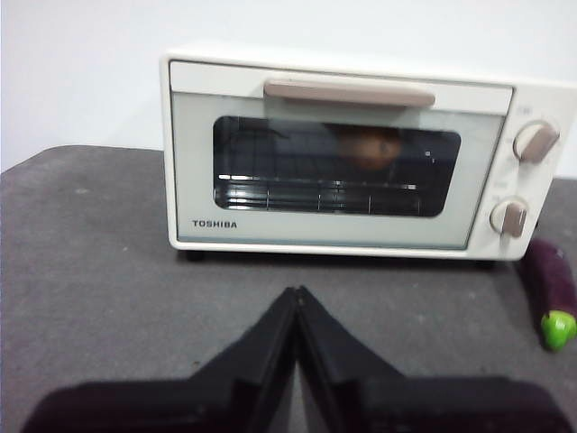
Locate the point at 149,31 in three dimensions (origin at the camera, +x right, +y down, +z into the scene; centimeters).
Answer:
(-24.1, -30.6, 67.8)

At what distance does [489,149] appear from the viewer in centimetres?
37.4

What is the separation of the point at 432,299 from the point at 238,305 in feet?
0.609

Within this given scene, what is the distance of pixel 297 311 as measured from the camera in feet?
0.361

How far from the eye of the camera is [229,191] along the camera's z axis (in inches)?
14.77

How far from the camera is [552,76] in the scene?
2.383ft

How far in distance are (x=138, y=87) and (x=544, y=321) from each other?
686 millimetres

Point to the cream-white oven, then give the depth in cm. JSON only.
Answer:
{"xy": [343, 149], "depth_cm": 36.6}

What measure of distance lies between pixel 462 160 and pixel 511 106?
0.191 feet

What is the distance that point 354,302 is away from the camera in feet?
1.255

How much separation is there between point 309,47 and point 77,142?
45.3 centimetres

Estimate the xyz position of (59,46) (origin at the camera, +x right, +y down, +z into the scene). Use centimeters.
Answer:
(-39.0, -28.3, 68.1)

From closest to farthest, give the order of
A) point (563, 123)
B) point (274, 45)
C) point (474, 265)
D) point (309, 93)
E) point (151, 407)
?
1. point (151, 407)
2. point (309, 93)
3. point (563, 123)
4. point (474, 265)
5. point (274, 45)

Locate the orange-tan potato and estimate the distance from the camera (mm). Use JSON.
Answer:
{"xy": [368, 147], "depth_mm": 367}

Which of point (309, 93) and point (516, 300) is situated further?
point (516, 300)

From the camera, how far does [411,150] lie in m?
0.371

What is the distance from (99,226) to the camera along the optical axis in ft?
1.566

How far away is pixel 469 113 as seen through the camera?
14.06 inches

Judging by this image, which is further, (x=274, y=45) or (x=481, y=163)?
(x=274, y=45)
